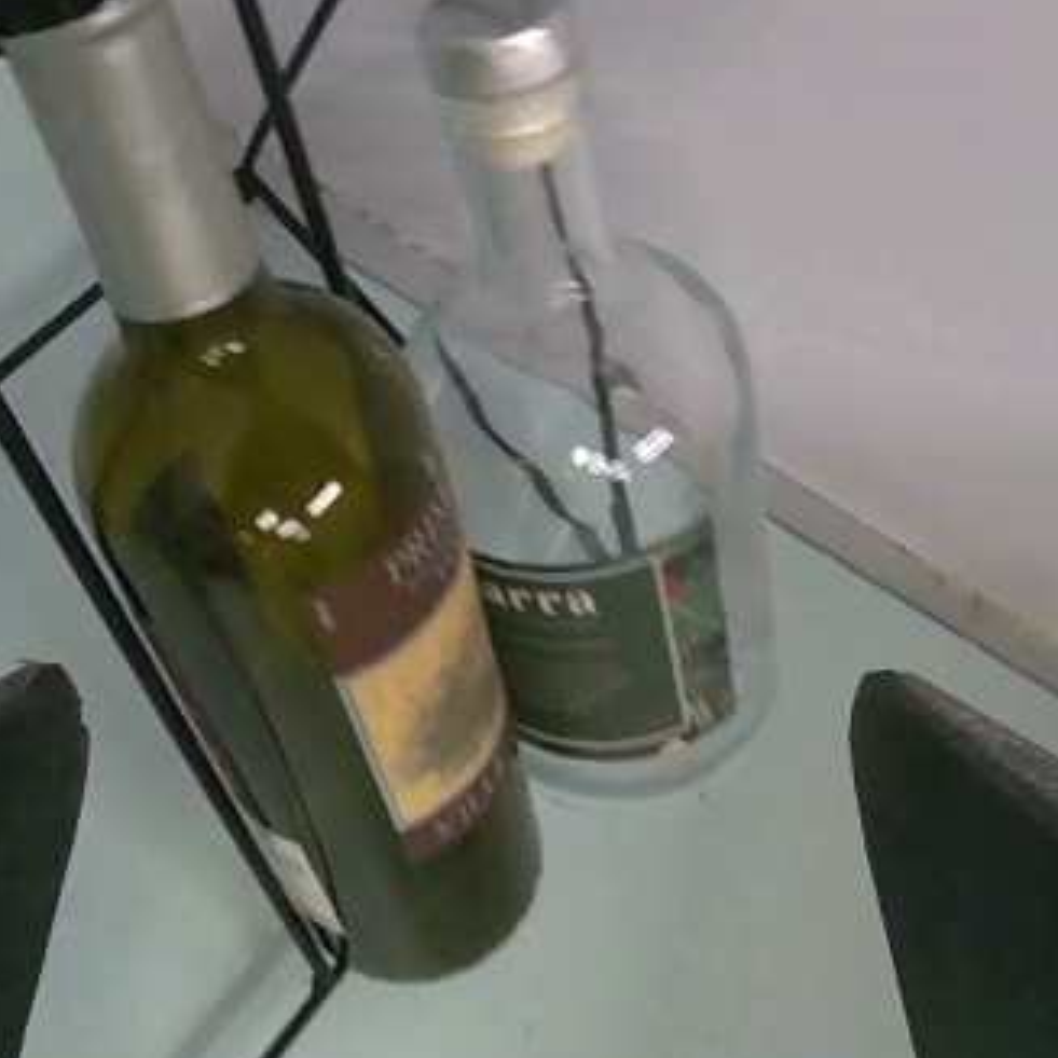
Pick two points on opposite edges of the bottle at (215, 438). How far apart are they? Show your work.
Physical span ≈ 6.7 cm
Opposite edges: (86, 503), (393, 350)
Apparent span = √((393 − 86)² + (503 − 350)²) = 343 px
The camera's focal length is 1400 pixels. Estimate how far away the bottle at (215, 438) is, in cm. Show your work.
Depth = focal length × physical span ÷ apparent span = 1400 × 6.7 ÷ 343 = 27.3 cm
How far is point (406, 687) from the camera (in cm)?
29.4
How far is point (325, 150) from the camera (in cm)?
48.2
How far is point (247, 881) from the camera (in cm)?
41.3
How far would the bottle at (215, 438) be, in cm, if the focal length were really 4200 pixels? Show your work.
Depth = focal length × physical span ÷ apparent span = 4200 × 6.7 ÷ 343 = 82.0 cm
